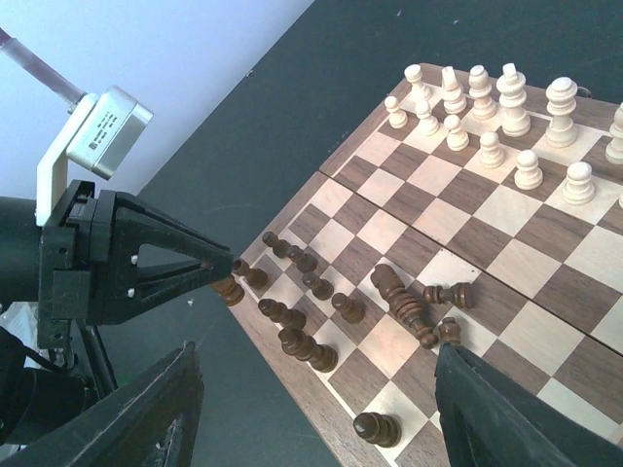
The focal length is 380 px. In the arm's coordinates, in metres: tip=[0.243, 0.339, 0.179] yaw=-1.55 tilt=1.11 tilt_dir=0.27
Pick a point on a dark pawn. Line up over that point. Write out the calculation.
Dark pawn: at (377, 428)
Going straight down, the gripper lands at: (442, 435)
Error right in the image ~ -0.024 m
Error up in the image ~ 0.000 m
Image right, in the arm's axes = (cos(yaw), sin(yaw)) = (cos(-1.55), sin(-1.55)) = (0.021, -1.000)
Image up, in the arm's axes = (-sin(yaw), cos(yaw)) = (1.000, 0.021)
Move = error right * image right + error up * image up = -0.024 * (0.021, -1.000) + 0.000 * (1.000, 0.021) = (-0.001, 0.024) m
New position = tip + move = (0.243, 0.339) + (-0.001, 0.024) = (0.242, 0.363) m
Length of the move = sqrt((-0.001)**2 + 0.024**2) = 0.024 m
Lined up before moving (within 0.02 m)? 0.024 >= 0.02, so no
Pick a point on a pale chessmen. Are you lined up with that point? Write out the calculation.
Pale chessmen: at (561, 133)
Going straight down, the gripper lands at: (442, 435)
Error right in the image ~ 0.110 m
Error up in the image ~ 0.166 m
Image right, in the arm's axes = (cos(yaw), sin(yaw)) = (cos(-1.55), sin(-1.55)) = (0.021, -1.000)
Image up, in the arm's axes = (-sin(yaw), cos(yaw)) = (1.000, 0.021)
Move = error right * image right + error up * image up = 0.110 * (0.021, -1.000) + 0.166 * (1.000, 0.021) = (0.168, -0.107) m
New position = tip + move = (0.243, 0.339) + (0.168, -0.107) = (0.411, 0.232) m
Length of the move = sqrt(0.168**2 + (-0.107)**2) = 0.199 m
Lined up (within 0.02 m)? 0.199 >= 0.02, so no
